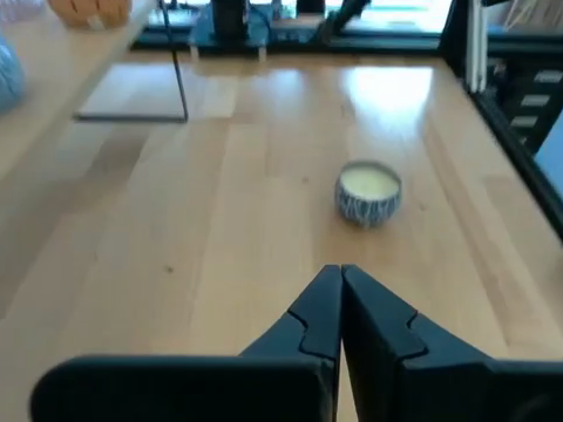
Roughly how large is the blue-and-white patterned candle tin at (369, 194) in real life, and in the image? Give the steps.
Physical size: about 5.8 cm
Opposite edges: (336, 194), (401, 194)
Apparent size = 401 - 336 = 65 px
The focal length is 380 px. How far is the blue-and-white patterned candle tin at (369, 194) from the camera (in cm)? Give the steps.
Distance = focal length * physical size / apparent size = 380 * 5.8 / 65 = 33.9 cm
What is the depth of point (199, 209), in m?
0.37
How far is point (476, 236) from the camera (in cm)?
35.6
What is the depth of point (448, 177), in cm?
41.4
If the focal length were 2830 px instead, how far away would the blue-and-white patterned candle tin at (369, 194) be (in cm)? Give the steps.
Distance = focal length * physical size / apparent size = 2830 * 5.8 / 65 = 252.5 cm
